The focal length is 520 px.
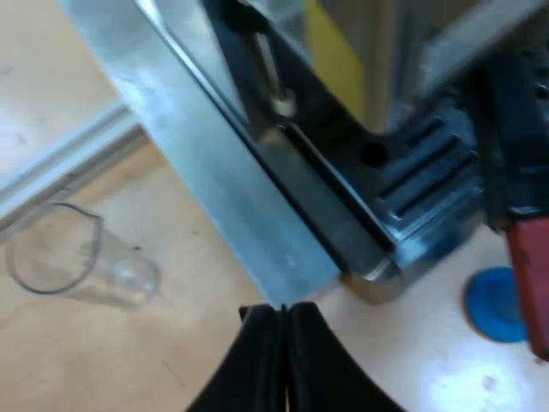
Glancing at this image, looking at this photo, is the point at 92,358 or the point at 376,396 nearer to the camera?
the point at 376,396

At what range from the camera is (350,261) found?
334mm

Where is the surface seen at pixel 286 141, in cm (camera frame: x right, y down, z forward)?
(0.4, -5.4, 35.8)

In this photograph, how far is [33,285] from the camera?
293 mm

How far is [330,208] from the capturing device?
1.120ft

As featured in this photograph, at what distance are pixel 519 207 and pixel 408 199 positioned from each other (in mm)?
147

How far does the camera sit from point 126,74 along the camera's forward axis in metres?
0.39

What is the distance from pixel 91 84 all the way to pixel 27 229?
0.651 feet

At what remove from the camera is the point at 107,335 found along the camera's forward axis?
15.46 inches

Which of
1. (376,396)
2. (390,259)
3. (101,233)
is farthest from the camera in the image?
(390,259)

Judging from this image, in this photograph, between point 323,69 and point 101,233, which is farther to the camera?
point 101,233

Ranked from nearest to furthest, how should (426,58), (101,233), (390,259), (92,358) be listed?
(426,58) → (101,233) → (390,259) → (92,358)

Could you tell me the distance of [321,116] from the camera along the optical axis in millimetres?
353

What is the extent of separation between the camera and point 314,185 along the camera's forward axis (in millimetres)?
346

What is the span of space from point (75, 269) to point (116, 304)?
0.08m

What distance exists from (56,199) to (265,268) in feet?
0.64

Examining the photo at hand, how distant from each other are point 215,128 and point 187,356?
167 mm

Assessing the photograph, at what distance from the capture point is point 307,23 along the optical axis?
162 mm

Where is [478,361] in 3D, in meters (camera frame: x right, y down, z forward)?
(0.132, 0.096, 0.353)

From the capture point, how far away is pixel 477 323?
35.5cm

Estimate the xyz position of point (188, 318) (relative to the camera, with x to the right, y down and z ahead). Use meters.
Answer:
(-0.069, 0.074, 0.388)

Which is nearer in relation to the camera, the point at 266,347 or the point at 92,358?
the point at 266,347

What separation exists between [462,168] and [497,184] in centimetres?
14.5
